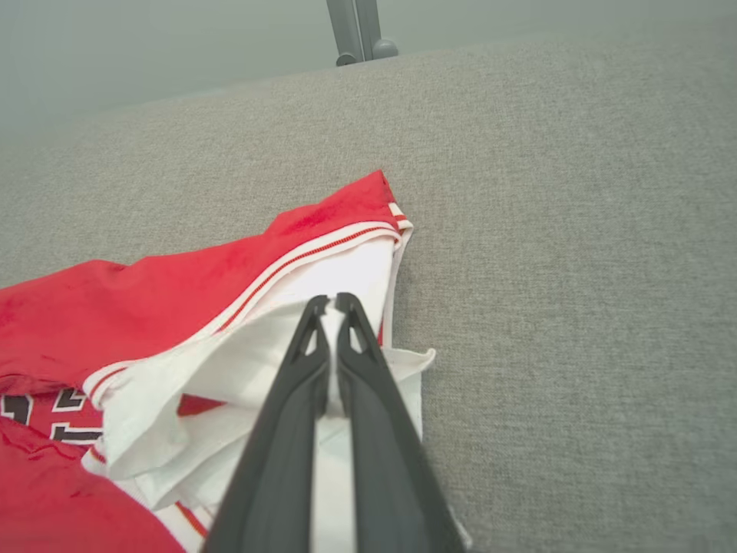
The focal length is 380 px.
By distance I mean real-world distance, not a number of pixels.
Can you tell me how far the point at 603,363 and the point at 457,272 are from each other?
0.228 feet

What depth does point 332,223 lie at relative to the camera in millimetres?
185

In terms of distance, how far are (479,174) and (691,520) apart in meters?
0.17

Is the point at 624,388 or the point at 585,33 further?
the point at 585,33

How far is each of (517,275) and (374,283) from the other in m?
0.07

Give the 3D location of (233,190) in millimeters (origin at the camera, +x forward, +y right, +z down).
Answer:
(254, -93, -60)

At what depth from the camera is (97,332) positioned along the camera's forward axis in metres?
0.19

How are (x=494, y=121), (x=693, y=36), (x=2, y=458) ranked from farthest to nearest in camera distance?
(x=693, y=36) → (x=494, y=121) → (x=2, y=458)

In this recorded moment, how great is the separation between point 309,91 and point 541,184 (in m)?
0.21

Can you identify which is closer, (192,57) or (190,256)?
(190,256)

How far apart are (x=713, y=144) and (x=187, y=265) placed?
0.957ft

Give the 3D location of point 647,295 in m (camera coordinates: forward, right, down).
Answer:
(0.176, 0.119, 0.008)

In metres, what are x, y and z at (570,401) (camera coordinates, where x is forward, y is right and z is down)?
(0.158, 0.078, 0.049)

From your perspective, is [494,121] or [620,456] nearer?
[620,456]

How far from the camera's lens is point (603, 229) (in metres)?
0.20

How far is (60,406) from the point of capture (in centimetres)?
18.0

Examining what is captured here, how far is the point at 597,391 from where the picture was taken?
0.521 feet

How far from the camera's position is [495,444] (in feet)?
0.51

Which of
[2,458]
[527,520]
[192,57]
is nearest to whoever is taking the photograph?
[527,520]

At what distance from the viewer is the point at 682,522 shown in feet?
0.44

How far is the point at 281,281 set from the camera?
168 mm

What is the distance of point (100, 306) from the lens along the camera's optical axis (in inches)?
7.66

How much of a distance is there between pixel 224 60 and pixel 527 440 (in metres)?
0.72
